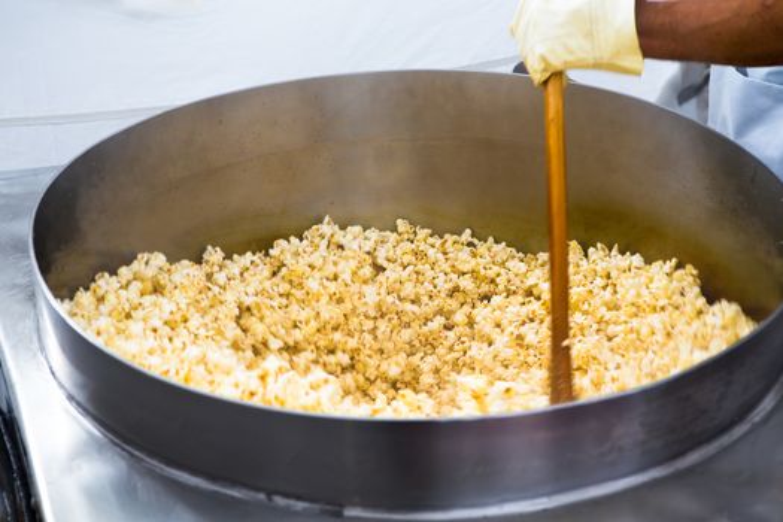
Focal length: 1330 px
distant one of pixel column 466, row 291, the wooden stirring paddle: Pixel column 466, row 291.
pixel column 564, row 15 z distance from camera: 4.4 ft.
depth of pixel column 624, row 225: 5.4 ft.
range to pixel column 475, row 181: 5.7 ft.
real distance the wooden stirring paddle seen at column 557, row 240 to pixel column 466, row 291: 1.1 ft.
